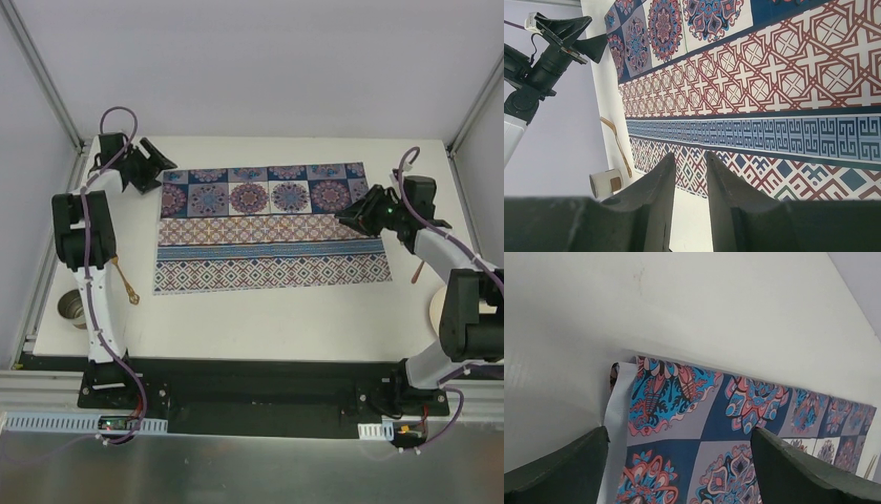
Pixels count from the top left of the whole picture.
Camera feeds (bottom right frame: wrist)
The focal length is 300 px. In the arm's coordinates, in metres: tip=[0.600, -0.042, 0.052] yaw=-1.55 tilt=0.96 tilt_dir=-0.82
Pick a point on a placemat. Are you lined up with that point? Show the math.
Placemat: pixel (665, 394)
Where the gripper would land, going straight down: (643, 419)
Offset right in the image ≈ 0.015 m
Offset up in the image ≈ 0.011 m
Image right, in the arm's axes = (cos(yaw), sin(yaw)) = (cos(-1.55), sin(-1.55)) = (0.021, -1.000)
Image up, in the arm's axes = (-sin(yaw), cos(yaw)) = (1.000, 0.021)
Move = offset right × image right + offset up × image up = 0.015 × (0.021, -1.000) + 0.011 × (1.000, 0.021) = (0.011, -0.015) m
Target = tip + move = (0.600, -0.042) + (0.011, -0.015) = (0.611, -0.057) m
Length of the move = √(0.011² + (-0.015)²) = 0.019 m
Lined up (within 0.02 m)? 0.019 < 0.02, so yes
